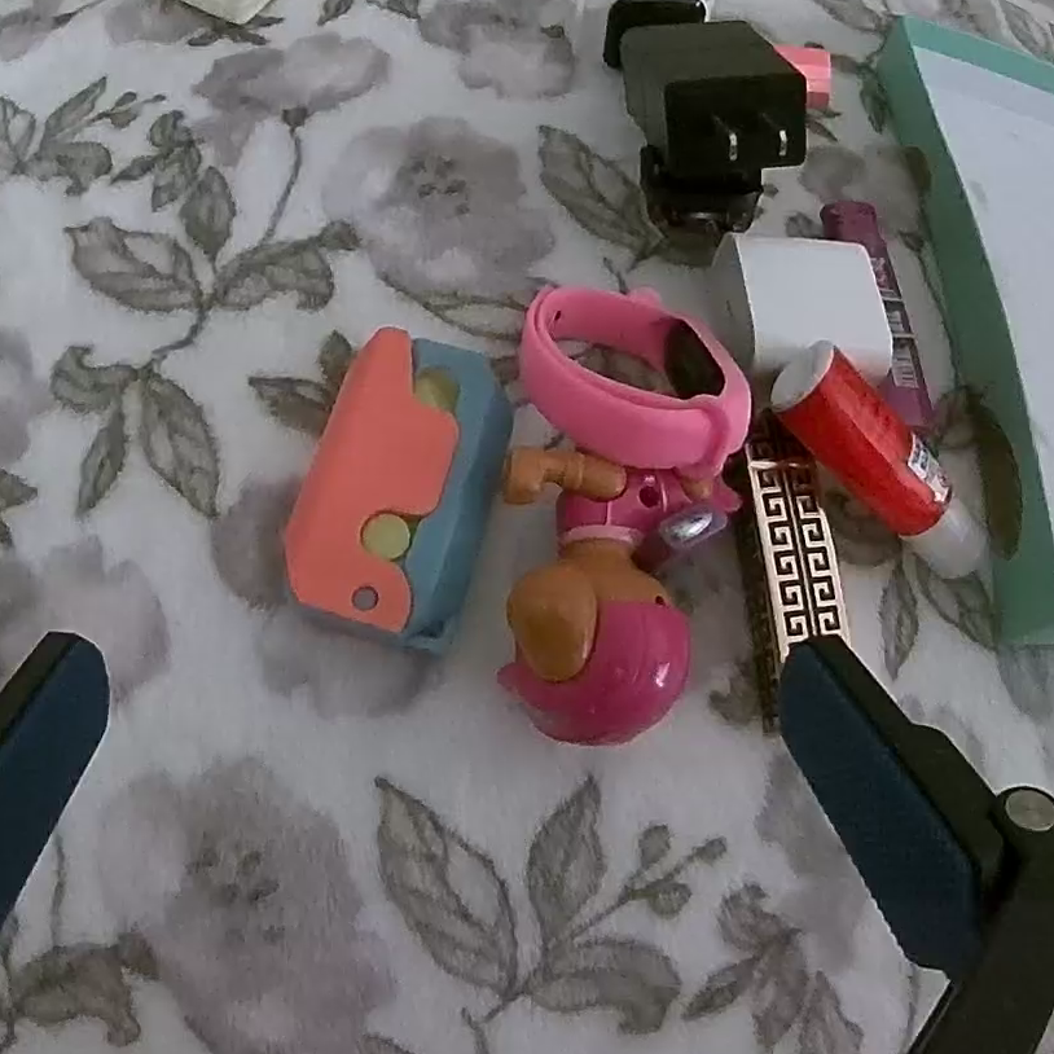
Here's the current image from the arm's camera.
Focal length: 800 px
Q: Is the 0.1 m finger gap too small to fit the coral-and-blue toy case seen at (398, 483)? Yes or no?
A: No
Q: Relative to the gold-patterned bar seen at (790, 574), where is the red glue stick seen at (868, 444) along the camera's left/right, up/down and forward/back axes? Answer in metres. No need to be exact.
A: Right 0.02 m / up 0.03 m / back 0.00 m
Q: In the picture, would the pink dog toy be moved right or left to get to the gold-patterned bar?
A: Right
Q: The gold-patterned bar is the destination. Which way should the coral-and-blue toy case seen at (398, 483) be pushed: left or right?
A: Right
